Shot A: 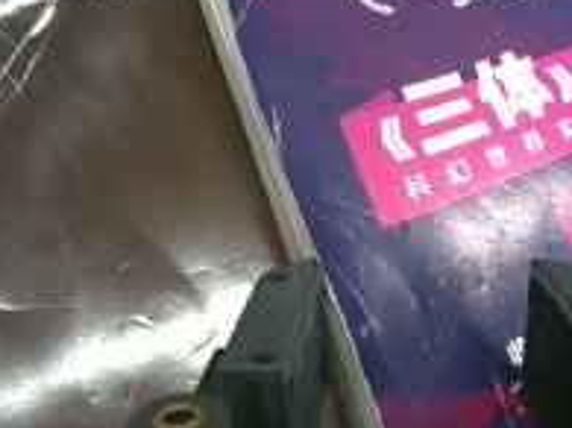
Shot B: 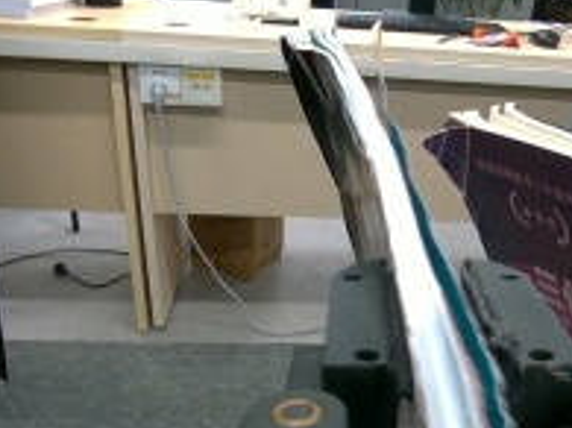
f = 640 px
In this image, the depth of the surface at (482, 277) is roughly 0.096 m.
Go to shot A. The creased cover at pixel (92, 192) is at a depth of 0.119 m.
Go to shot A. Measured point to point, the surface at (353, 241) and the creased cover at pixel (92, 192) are 0.048 m apart.
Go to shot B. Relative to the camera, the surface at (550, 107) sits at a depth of 1.388 m.
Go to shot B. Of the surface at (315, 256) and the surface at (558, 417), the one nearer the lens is the surface at (558, 417).
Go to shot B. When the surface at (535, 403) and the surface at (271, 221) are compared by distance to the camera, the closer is the surface at (535, 403).
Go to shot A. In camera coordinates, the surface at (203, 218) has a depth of 0.122 m.
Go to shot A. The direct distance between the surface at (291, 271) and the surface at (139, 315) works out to 0.033 m.
